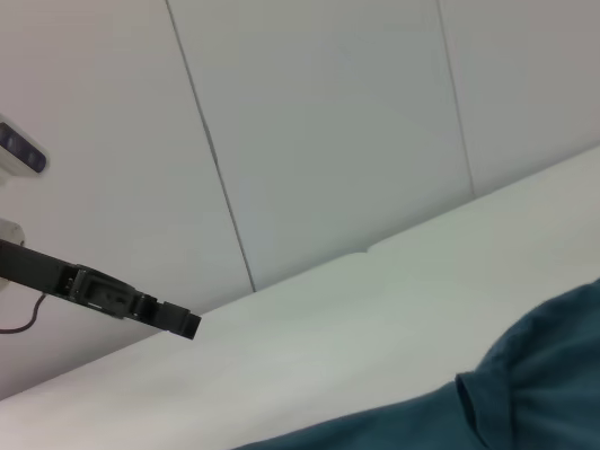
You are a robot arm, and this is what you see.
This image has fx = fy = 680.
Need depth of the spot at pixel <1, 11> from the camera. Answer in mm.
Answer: 748 mm.
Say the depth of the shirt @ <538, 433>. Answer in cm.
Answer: 44.8 cm.
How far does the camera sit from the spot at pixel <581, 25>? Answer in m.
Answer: 1.103 m.
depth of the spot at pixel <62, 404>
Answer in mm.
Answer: 723 mm.
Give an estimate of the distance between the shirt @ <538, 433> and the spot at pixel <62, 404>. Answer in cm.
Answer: 49.1 cm.
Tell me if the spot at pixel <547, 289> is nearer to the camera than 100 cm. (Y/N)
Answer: Y.
